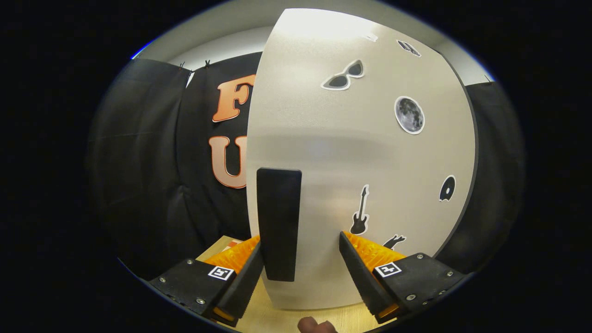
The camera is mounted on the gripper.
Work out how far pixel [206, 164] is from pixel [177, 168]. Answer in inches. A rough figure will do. 9 inches
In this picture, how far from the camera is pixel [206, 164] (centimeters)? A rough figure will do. 71 centimeters
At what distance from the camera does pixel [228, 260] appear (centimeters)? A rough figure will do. 9 centimeters
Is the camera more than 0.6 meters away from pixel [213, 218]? Yes
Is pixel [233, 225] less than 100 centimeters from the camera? Yes
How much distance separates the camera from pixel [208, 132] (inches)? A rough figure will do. 27 inches
